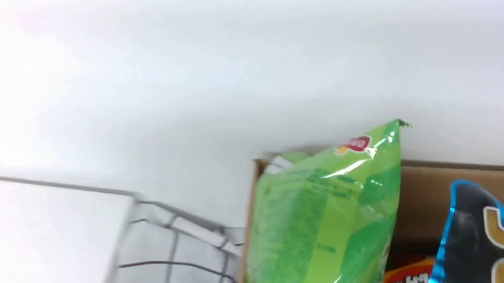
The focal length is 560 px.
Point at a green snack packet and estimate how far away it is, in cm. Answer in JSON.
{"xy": [326, 205], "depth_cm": 27.4}
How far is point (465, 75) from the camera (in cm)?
31.3
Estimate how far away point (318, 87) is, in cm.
34.2
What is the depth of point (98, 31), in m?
0.34
